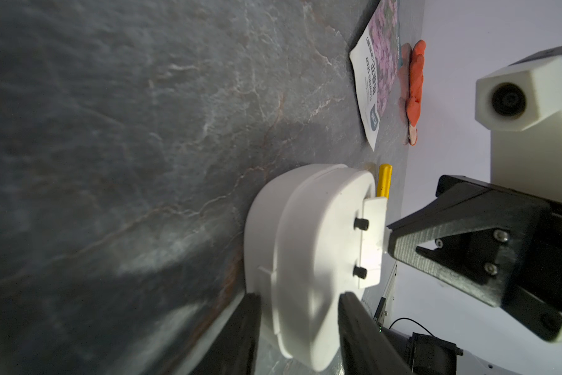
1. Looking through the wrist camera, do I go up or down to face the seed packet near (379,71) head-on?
Up.
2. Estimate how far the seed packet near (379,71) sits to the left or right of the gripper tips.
8.7 centimeters to the right.
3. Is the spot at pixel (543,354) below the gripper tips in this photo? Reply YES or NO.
YES.
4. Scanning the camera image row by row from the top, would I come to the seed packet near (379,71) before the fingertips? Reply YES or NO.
YES.
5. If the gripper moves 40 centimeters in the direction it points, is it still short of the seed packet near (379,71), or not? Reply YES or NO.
NO.
